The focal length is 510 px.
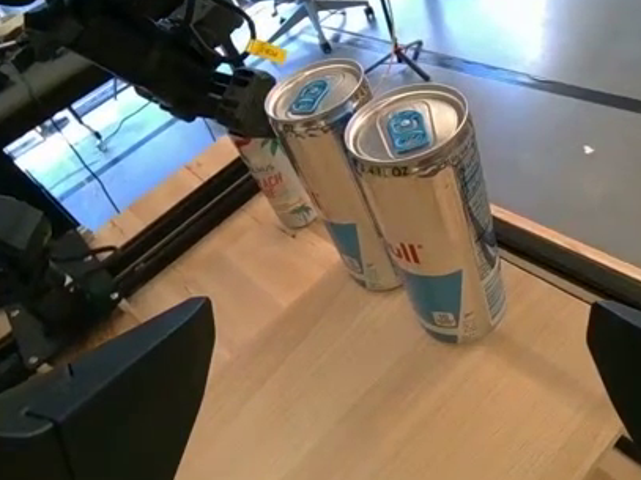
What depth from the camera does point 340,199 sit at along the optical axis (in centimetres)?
26.7

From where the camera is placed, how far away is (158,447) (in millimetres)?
85

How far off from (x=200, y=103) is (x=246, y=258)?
218mm

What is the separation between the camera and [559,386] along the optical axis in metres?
0.242

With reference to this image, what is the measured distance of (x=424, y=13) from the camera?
289.6 centimetres

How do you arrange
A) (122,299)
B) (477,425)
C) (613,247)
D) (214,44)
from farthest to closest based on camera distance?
(613,247)
(122,299)
(214,44)
(477,425)

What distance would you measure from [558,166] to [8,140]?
159.2 centimetres

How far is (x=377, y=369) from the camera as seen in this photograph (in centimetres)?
28.7

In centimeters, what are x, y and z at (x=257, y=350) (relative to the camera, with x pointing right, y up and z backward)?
(-3.9, -7.0, -32.8)

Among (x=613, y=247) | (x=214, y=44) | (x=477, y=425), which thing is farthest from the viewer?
(x=613, y=247)

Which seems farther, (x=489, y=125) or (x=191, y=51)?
(x=489, y=125)

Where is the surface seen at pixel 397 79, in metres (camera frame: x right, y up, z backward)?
(0.388, 0.799, -2.496)

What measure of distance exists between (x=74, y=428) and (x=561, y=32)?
268.5 centimetres

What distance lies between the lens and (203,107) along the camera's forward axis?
46.2 cm

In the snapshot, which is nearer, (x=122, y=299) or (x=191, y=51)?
(x=191, y=51)

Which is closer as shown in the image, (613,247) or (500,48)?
(613,247)

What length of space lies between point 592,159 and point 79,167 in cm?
258.1

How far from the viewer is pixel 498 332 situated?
27.3 centimetres

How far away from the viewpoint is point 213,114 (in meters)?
0.466

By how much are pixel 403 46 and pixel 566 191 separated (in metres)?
1.451

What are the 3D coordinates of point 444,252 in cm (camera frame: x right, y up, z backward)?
(5.6, -0.6, -22.3)

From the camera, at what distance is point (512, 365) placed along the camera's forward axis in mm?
258

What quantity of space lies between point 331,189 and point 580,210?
1539 millimetres
